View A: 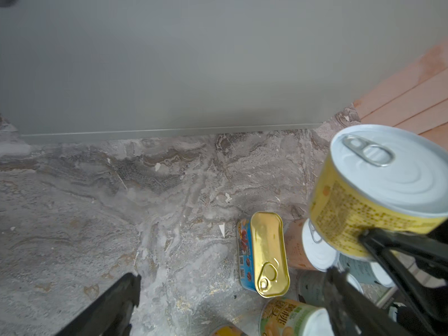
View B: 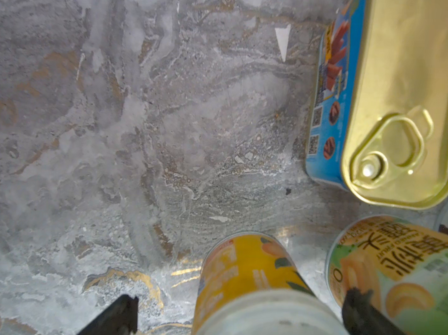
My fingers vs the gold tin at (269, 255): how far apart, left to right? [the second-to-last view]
right by 5.7 cm

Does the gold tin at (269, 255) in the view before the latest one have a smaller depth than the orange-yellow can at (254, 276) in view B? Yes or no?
no

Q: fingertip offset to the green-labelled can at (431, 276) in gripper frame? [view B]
right by 8.2 cm, up by 1.6 cm and forward by 0.0 cm

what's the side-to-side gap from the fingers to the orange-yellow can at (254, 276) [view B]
right by 0.8 cm

